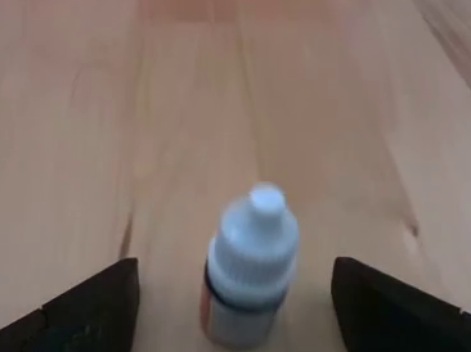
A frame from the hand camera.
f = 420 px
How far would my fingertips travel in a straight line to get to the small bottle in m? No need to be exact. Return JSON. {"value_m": 0.04}
